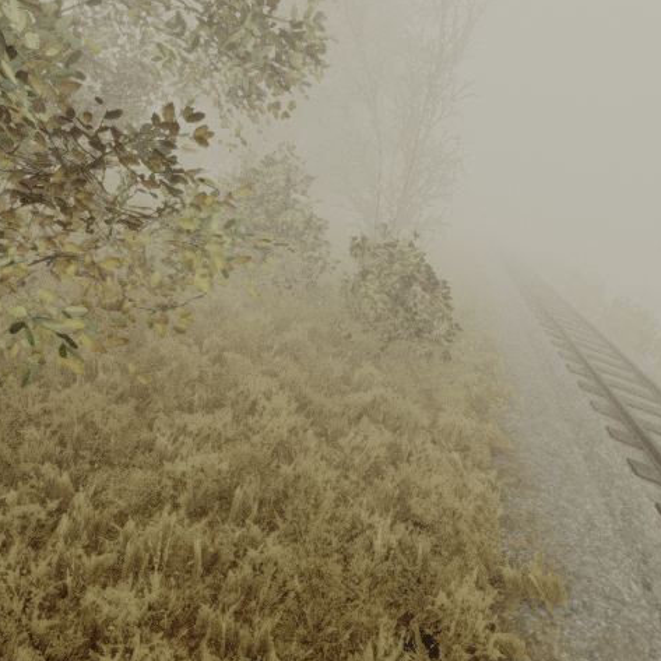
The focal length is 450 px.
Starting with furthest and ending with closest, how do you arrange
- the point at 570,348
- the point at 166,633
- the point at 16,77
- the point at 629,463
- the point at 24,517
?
1. the point at 570,348
2. the point at 629,463
3. the point at 24,517
4. the point at 166,633
5. the point at 16,77

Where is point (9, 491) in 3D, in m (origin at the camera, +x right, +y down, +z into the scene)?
(-2.57, 1.26, 4.06)

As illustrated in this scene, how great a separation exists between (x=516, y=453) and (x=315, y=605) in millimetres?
3741

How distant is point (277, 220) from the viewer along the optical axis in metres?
9.64

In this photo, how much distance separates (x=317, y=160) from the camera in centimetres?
2378

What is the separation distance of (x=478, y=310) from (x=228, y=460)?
38.7ft

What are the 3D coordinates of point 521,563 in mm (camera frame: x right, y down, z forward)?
(1833, 2183, 4321)

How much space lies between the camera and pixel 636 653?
11.5 feet

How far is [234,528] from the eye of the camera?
440 centimetres

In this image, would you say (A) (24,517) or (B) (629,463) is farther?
(B) (629,463)

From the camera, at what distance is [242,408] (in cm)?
603

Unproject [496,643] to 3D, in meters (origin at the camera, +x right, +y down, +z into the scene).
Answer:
(1.31, 2.39, 3.61)

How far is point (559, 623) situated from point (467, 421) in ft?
9.70

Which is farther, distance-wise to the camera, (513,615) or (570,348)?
(570,348)

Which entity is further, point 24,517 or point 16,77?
point 24,517

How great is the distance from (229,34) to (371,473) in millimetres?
4985

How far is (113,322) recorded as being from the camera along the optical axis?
183 inches

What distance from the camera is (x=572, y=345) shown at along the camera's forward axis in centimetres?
1117

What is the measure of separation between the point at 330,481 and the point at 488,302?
34.4 ft

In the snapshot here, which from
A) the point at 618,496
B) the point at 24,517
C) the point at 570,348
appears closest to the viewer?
the point at 24,517

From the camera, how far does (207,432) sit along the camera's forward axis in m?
4.95

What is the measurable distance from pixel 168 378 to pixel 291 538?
2.59 m

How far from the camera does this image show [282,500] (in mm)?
4650
